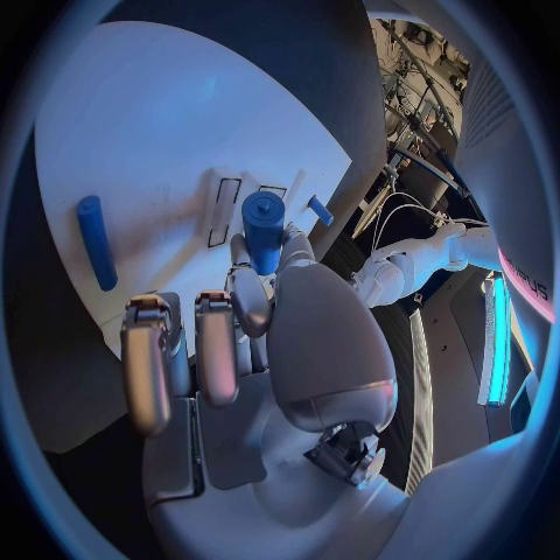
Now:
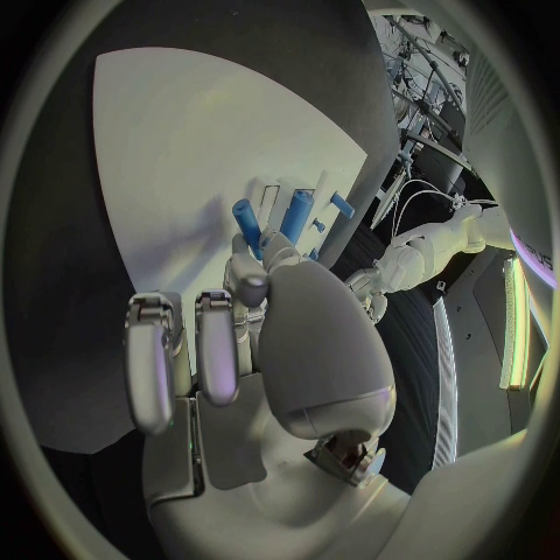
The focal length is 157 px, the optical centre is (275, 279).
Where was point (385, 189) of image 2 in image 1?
[368, 200]
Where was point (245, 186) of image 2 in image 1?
[201, 177]
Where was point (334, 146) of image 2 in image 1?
[314, 144]
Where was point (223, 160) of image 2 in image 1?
[171, 145]
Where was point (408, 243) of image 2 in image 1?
[389, 258]
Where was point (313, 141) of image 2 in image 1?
[288, 134]
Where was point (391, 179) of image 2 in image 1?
[375, 191]
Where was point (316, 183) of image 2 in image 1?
[292, 183]
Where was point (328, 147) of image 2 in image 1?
[307, 144]
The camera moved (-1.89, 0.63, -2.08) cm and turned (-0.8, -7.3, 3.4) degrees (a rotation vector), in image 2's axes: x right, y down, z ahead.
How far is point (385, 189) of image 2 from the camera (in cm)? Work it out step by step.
Match in image 1: (368, 200)
Lens distortion: too large to triangulate
Estimated depth ≈ 121.9 cm
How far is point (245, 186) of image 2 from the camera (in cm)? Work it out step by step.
Match in image 1: (201, 177)
Lens distortion: too large to triangulate
Estimated depth ≈ 12.1 cm
